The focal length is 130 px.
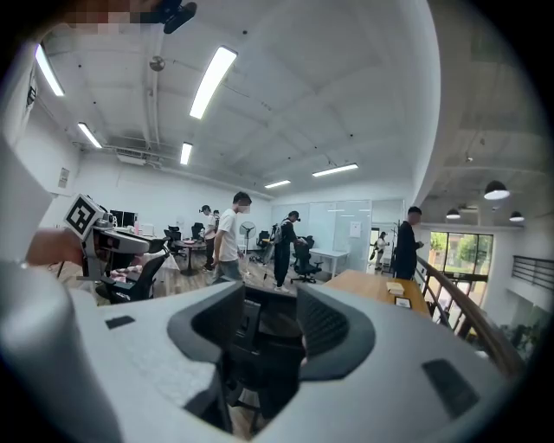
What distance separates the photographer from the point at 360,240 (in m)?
3.406

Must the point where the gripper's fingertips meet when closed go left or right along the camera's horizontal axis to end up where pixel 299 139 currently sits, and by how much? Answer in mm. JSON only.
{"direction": "right", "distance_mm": 767}

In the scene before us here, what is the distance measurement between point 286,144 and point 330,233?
3120 mm

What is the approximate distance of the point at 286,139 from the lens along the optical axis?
3286mm

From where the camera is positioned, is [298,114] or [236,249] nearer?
[236,249]

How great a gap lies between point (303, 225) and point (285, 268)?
2.736m

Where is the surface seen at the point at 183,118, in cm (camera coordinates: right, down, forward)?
(-211.4, -243.2, 229.5)

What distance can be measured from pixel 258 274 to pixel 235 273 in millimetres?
1838

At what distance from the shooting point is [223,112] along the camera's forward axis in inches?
93.70

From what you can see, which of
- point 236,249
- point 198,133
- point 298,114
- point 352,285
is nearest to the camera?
point 352,285

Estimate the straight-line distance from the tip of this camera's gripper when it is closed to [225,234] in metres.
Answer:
1.565

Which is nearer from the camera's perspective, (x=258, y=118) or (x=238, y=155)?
(x=258, y=118)

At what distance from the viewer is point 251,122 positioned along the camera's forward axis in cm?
272.7

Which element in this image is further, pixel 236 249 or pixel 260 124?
pixel 260 124

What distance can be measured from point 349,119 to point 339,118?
0.727ft

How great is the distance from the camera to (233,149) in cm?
384.3

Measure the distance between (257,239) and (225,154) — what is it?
3.851 metres

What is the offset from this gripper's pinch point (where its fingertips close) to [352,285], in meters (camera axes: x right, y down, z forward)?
(0.887, 0.650, 1.089)

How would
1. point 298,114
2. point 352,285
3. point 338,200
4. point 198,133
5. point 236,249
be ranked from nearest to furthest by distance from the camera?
point 352,285
point 236,249
point 298,114
point 198,133
point 338,200

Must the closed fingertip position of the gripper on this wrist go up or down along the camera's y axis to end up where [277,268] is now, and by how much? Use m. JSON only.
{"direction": "down", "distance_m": 0.911}

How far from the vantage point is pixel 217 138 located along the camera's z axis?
3274 mm

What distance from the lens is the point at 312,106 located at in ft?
6.883

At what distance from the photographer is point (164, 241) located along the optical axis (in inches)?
42.84

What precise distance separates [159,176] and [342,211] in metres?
5.992

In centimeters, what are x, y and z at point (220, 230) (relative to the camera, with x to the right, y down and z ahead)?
(-62.4, 12.6, 153.0)

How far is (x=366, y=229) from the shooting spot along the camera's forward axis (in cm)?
331.6

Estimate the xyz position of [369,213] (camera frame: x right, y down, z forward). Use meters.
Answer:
(2.860, -0.206, 3.301)
